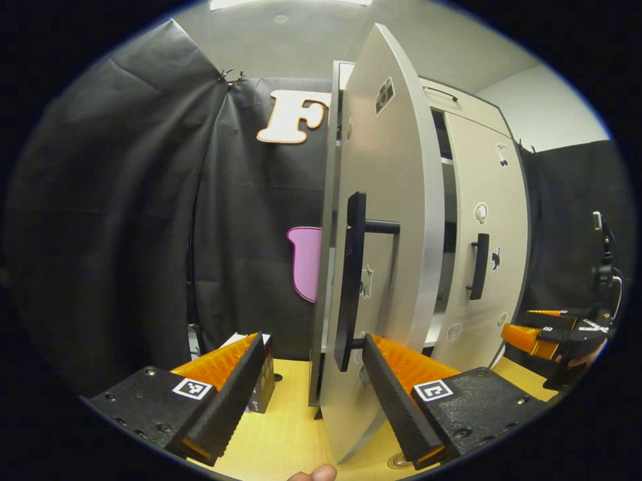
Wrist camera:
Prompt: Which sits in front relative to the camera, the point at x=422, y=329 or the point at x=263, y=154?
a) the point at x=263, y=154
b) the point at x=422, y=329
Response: b

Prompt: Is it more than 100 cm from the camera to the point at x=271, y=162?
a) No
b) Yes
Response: a

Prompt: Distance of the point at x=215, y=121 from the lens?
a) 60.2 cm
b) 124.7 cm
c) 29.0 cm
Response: a

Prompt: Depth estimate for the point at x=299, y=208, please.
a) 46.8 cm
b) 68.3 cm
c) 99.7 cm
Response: b

